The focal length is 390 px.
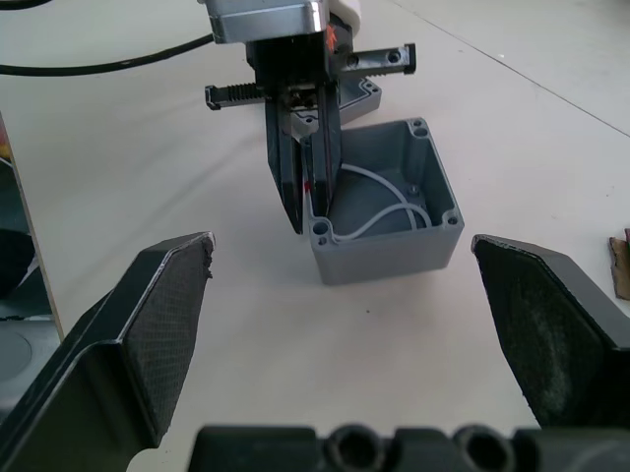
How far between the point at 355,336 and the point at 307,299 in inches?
1.30

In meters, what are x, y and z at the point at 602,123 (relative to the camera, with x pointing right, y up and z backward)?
(0.217, 0.084, -0.285)

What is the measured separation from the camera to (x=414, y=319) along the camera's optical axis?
200 mm

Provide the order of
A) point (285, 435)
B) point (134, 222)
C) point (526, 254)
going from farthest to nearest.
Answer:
point (134, 222) → point (526, 254) → point (285, 435)

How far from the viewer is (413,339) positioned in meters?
0.19

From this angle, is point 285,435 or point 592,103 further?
point 592,103

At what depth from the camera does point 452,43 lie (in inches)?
14.62

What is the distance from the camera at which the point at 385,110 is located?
0.31 meters

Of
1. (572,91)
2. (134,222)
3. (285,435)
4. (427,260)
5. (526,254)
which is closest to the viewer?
(285,435)

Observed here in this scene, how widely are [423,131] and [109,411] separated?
195 mm

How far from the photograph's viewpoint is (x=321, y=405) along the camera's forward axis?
0.18 m

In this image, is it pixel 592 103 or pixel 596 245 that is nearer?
pixel 596 245

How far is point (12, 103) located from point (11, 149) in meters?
0.07

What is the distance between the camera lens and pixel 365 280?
8.32 inches

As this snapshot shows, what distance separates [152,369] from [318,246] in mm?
112

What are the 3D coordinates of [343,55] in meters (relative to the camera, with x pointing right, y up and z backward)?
(0.014, 0.091, -0.193)

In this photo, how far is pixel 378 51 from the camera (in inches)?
7.68

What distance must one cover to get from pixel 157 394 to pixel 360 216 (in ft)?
0.52

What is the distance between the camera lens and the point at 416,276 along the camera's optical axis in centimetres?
21.6

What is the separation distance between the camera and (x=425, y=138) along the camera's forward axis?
0.20 meters

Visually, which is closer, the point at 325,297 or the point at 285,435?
the point at 285,435

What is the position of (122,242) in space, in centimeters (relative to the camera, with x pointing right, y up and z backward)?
(-12.4, -0.5, -24.6)
